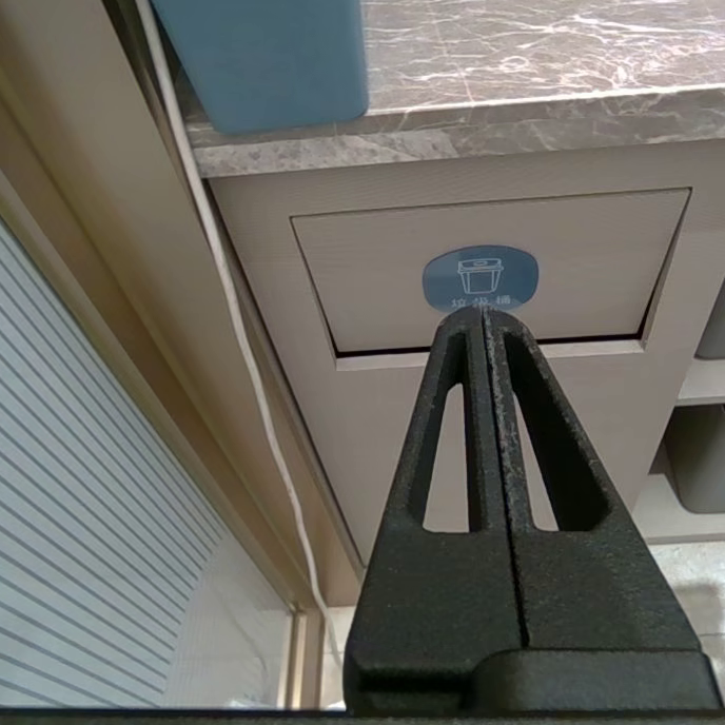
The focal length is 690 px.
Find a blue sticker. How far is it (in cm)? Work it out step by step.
Position in the image: (479, 273)
Opposite edges: (422, 281), (537, 275)
Apparent span = √((537 - 422)² + (281 - 275)²) = 115 px
Real span ≈ 10.0 cm
Depth = focal length × real span / apparent span = 690 × 10.0 / 115 = 60.0 cm
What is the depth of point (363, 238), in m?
0.55
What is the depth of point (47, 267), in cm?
41.9
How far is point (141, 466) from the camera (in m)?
0.55
